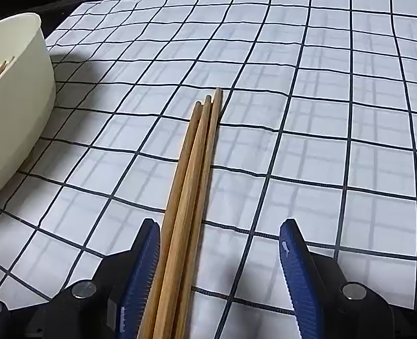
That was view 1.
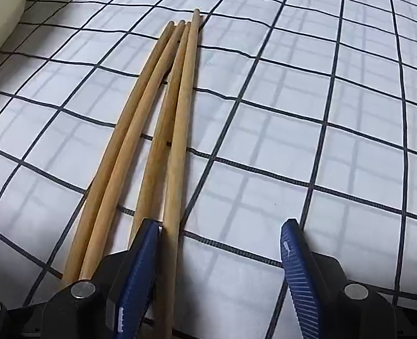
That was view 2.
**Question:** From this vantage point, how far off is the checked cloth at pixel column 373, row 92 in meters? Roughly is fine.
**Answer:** 0.17 meters

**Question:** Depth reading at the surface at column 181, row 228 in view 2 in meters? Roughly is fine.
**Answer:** 0.13 meters

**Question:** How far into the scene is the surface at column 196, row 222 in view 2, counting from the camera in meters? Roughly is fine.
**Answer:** 0.13 meters

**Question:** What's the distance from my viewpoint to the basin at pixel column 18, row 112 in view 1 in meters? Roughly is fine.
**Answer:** 0.22 meters

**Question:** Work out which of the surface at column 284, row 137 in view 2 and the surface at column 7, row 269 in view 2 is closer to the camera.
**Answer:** the surface at column 7, row 269 in view 2

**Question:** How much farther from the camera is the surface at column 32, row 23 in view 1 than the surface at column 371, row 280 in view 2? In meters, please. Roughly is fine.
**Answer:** 0.16 meters

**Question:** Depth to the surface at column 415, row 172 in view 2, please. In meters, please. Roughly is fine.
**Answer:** 0.14 meters

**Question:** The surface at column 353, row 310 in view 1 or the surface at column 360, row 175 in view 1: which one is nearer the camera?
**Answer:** the surface at column 353, row 310 in view 1

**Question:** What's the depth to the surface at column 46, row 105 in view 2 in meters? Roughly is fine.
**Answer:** 0.17 meters

